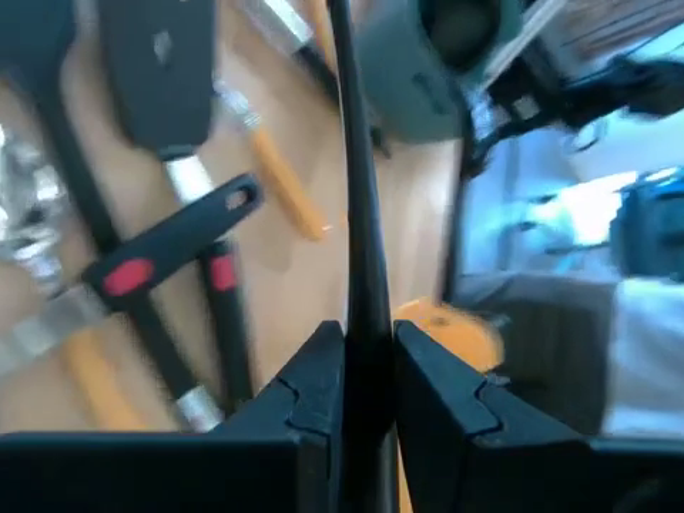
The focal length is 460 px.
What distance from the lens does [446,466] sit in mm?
68

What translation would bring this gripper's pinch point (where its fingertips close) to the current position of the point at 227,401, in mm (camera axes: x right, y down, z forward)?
(-74, 67, 165)

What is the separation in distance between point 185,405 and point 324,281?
142 millimetres

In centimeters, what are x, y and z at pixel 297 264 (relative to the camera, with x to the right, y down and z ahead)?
(-3.4, 0.6, 34.2)

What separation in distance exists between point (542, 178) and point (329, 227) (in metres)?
2.816

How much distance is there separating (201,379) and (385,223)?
0.220m

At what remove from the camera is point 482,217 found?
227.2cm

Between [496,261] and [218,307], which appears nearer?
[218,307]

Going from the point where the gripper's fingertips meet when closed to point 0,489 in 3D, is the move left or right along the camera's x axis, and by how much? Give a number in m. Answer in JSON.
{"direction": "left", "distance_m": 0.032}

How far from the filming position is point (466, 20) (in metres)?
0.479

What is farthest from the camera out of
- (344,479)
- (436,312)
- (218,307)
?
(436,312)

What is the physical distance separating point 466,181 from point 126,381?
41.4 cm

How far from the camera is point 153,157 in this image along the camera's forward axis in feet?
0.883

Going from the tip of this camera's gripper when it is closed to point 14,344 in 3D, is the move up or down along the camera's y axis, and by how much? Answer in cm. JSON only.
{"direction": "down", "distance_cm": 2.1}

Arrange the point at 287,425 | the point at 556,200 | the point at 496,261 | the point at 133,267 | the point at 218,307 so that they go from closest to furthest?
the point at 287,425
the point at 133,267
the point at 218,307
the point at 496,261
the point at 556,200

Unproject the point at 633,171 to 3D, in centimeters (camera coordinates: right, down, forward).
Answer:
(186.3, -54.3, 302.8)

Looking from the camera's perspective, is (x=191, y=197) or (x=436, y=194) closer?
(x=191, y=197)

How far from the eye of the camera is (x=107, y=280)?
209 millimetres

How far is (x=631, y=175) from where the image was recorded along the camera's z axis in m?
3.042

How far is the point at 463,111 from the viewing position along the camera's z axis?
382 mm

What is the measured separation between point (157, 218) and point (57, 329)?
82mm

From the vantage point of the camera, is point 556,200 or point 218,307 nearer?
point 218,307

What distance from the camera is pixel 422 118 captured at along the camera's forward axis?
408 millimetres

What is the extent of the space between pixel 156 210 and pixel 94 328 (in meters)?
0.075

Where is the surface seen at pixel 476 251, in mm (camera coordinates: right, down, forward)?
(628, -23, 2197)

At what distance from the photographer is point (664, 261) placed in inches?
95.96

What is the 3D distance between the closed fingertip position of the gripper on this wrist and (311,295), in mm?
241
